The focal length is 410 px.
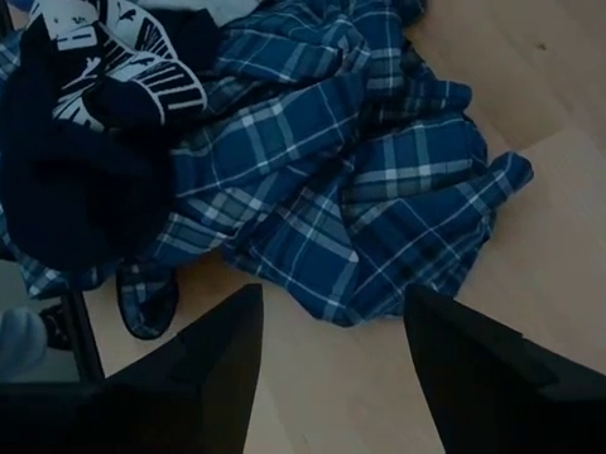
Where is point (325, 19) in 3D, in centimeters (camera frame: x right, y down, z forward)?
(1.4, -12.8, 25.3)

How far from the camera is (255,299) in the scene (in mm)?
92

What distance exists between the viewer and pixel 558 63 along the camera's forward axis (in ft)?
0.922

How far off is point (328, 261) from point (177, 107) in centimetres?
11.2

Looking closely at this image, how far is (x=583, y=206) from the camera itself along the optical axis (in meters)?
0.255

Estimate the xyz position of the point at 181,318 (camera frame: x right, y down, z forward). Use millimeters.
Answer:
(-91, 68, 303)

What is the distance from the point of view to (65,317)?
330 mm

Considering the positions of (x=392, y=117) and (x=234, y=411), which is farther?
(x=392, y=117)

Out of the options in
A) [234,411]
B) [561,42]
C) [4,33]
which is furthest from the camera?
[4,33]

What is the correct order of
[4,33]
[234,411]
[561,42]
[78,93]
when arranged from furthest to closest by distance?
[4,33] → [561,42] → [78,93] → [234,411]

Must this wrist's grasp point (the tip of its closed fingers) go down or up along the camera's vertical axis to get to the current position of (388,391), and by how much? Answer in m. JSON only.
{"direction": "down", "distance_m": 0.084}

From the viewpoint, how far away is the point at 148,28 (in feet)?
0.930

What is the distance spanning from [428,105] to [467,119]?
35mm

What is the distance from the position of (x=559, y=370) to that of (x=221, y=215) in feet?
0.637

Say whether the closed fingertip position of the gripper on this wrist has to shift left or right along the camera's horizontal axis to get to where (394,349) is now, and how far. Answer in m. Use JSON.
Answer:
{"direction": "right", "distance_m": 0.050}

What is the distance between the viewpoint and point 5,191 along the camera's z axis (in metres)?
0.212

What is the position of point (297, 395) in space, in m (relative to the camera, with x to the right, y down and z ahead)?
(-0.004, 0.111, 0.269)

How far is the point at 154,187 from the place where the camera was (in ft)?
0.681

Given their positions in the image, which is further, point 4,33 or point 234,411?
point 4,33

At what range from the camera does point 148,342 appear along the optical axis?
0.304 meters

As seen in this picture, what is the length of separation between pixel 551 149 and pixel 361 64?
0.140m

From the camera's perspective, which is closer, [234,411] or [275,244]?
[234,411]

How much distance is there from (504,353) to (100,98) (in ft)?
0.709

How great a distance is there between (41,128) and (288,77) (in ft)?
0.443

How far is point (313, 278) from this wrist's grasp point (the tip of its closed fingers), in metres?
0.109

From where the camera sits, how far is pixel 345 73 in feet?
0.735

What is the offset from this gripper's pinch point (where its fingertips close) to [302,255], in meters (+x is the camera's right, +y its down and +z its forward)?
(-0.009, -0.004, 0.110)
